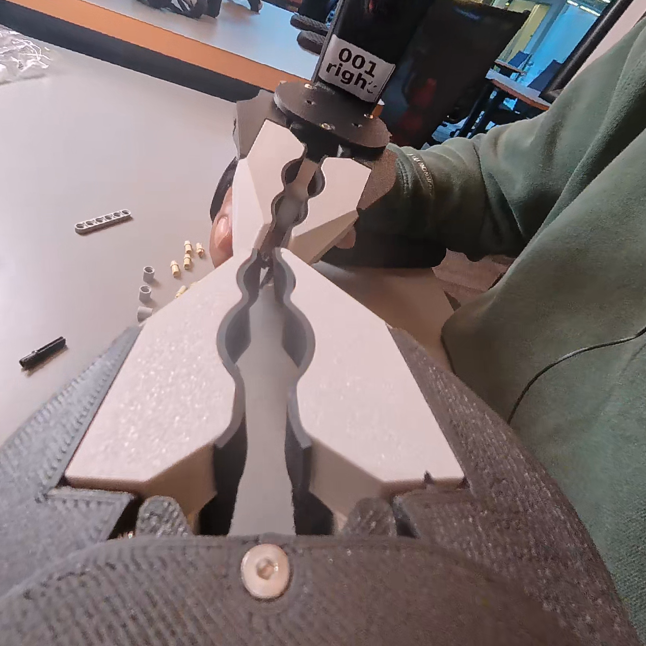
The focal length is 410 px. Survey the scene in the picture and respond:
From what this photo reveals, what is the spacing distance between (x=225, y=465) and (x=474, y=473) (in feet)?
0.136

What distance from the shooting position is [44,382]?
0.608 feet

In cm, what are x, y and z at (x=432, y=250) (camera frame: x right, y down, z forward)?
(10.5, -7.8, 43.0)

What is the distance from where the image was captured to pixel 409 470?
71mm

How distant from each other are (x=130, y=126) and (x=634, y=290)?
18.08 inches

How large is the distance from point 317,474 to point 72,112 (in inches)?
18.95

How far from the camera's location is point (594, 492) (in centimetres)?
21.9

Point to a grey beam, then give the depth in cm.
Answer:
(104, 222), 27.8 cm

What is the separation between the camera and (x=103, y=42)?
0.528 m

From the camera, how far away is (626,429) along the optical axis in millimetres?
216

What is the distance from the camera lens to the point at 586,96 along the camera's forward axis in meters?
0.349

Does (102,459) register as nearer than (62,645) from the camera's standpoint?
No

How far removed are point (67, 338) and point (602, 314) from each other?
294 mm

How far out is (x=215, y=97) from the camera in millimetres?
585

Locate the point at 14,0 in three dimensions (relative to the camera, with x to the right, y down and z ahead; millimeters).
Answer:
(-423, -444, 471)

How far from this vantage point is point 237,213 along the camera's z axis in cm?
17.1
